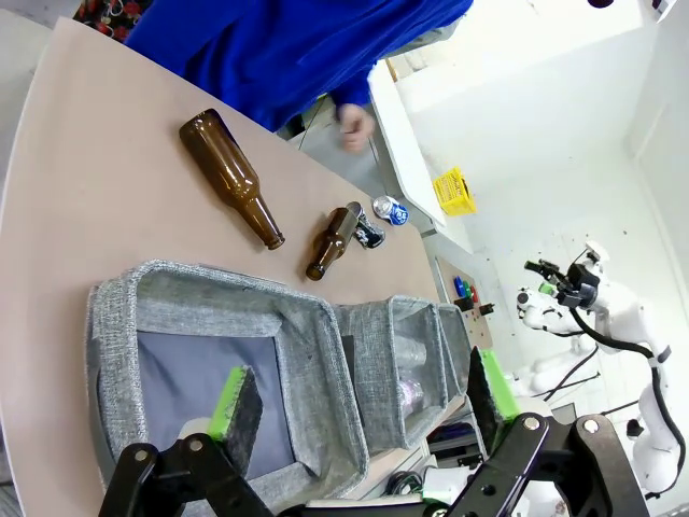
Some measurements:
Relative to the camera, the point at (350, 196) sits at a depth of 0.85 m.
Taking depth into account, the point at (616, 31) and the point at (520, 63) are 0.67 m apart.
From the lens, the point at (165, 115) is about 0.41 m away.
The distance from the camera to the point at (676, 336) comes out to 2.59 m.
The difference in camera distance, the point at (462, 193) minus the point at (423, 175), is 0.65 m.
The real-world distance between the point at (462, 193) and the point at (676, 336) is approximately 2.53 m.
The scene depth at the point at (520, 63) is 1.85 m.
